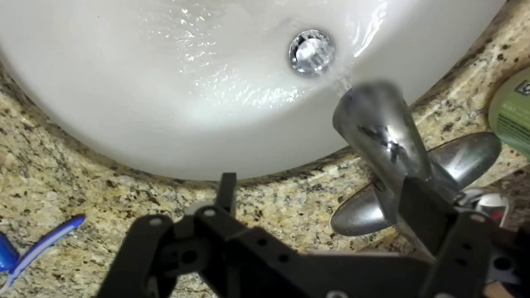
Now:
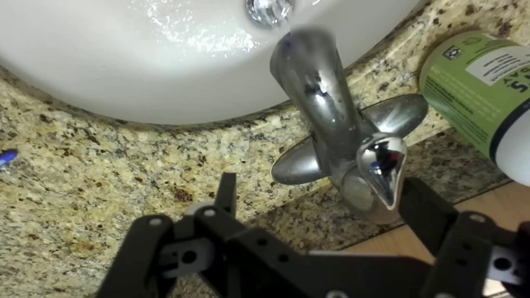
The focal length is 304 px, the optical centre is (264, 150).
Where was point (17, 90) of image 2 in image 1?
[88, 159]
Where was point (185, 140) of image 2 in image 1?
[242, 196]
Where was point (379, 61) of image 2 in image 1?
[441, 101]
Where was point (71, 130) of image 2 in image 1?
[134, 193]
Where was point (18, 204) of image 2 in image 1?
[83, 266]
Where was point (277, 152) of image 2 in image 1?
[336, 202]
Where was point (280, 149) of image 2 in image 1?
[339, 198]
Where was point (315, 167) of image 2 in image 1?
[380, 216]
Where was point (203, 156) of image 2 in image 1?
[260, 211]
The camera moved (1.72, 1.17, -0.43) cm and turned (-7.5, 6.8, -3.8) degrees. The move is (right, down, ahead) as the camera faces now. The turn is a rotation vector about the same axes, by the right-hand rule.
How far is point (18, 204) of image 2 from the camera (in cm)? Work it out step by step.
Same point in image 1: (83, 266)
Lens distortion: small
Corrected for the turn = (83, 266) rotated by (7.5, -6.8, 3.8) degrees = (32, 216)
Parallax in x = 32 − 18 = 14 px
Pixels from centre = 32 − 264 = -232 px
Depth = (focal length × move right − pixels from centre × move ahead) / parallax = (304 × 1.72 − (-232) × (-0.43)) / 14 = (522.88 − 99.76) / 14 = 423.12 / 14 = 30.2 cm
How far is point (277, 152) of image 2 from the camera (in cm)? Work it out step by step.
Same point in image 1: (336, 202)
Lens distortion: small
Corrected for the turn = (336, 202) rotated by (7.5, -6.8, 3.8) degrees = (296, 164)
Parallax in x = 296 − 277 = 19 px
Pixels from centre = 296 − 264 = 32 px
Depth = (focal length × move right − pixels from centre × move ahead) / parallax = (304 × 1.72 − 32 × (-0.43)) / 19 = (522.88 − (-13.76)) / 19 = 536.64 / 19 = 28.2 cm
